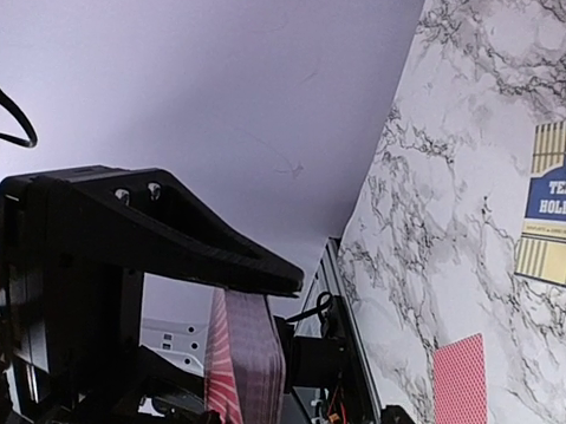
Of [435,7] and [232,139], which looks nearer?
[435,7]

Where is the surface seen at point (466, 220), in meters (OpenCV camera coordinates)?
(0.143, 0.006, 0.296)

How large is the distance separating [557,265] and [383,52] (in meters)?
0.400

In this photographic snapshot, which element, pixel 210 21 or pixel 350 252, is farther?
pixel 350 252

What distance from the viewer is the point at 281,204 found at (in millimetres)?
611

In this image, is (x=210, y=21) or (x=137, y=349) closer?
(x=137, y=349)

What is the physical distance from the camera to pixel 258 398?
8.3 cm

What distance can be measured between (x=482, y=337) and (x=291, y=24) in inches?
16.35

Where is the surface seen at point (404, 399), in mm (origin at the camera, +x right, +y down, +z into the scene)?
(107, 166, 324)

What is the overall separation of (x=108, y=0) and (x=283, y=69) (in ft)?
0.815

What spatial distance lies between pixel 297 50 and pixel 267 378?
1.568 feet

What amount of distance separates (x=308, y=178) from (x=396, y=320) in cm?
27.3

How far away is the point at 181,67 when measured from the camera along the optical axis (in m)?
0.498

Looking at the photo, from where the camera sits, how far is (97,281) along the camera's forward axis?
5.70 inches

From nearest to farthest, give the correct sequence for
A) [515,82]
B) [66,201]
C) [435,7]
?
[66,201] → [515,82] → [435,7]

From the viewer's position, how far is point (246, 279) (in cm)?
11.9

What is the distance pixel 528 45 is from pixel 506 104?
0.049 meters

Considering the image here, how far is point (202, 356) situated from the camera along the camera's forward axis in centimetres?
39.8

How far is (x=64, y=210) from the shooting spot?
0.109 metres

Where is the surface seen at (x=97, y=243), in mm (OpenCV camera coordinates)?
(-55, 9, 112)

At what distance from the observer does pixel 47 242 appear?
11.1cm

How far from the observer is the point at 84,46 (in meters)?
0.470

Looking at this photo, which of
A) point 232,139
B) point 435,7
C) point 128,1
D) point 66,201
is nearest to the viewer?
point 66,201
